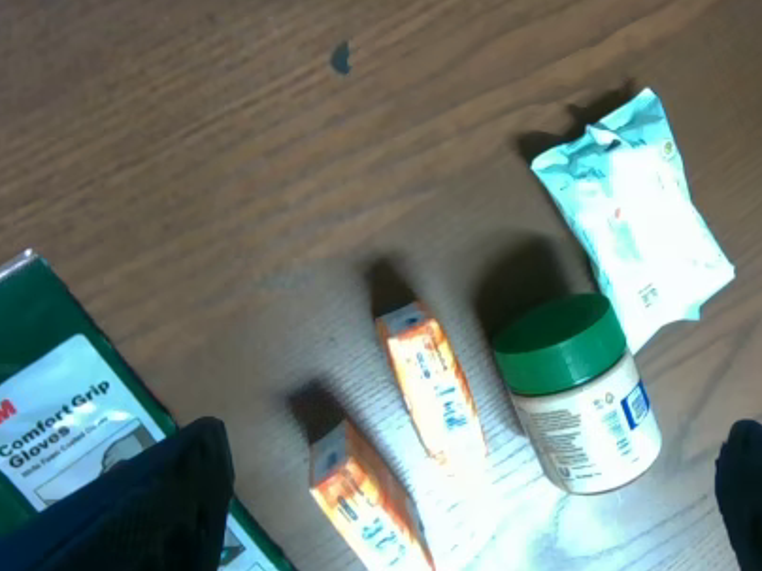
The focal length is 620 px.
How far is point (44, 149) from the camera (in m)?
0.28
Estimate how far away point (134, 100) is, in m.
0.29
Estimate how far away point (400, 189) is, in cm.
32.7
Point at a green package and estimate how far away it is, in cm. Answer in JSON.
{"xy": [10, 407], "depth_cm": 27.5}
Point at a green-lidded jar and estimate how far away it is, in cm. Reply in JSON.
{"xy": [564, 358], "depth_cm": 28.7}
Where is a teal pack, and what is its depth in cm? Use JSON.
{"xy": [613, 179], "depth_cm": 32.7}
